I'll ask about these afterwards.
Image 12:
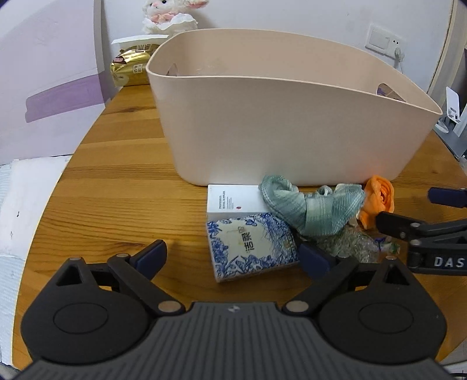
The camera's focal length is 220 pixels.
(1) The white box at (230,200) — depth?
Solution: About 193 millimetres
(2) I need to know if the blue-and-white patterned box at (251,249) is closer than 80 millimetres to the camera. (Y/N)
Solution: N
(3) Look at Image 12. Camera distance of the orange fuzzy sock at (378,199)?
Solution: About 173 millimetres
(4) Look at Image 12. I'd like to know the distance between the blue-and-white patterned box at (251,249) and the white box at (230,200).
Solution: About 52 millimetres
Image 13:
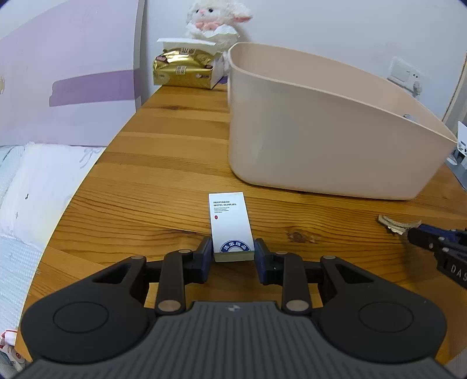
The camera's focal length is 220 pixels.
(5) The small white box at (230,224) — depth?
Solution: About 165 millimetres
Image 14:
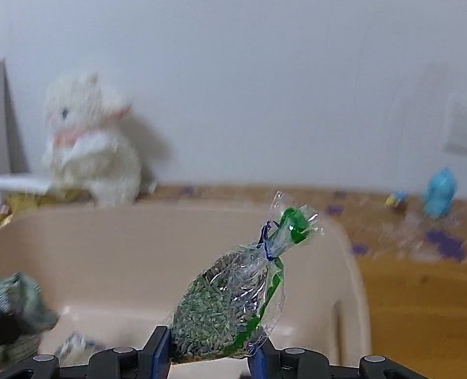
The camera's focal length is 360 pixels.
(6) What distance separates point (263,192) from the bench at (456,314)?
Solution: About 362 millimetres
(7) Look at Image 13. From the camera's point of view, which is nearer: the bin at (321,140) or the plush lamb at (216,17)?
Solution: The bin
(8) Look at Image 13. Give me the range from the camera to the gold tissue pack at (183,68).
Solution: About 392 millimetres
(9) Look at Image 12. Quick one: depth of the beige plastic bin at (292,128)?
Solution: About 150 millimetres
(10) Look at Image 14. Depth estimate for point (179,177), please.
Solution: About 652 millimetres
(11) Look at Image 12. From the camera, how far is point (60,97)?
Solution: About 470 millimetres
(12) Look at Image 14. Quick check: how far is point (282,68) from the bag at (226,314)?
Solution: About 492 millimetres
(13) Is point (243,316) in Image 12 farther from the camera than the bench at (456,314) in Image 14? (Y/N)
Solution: N
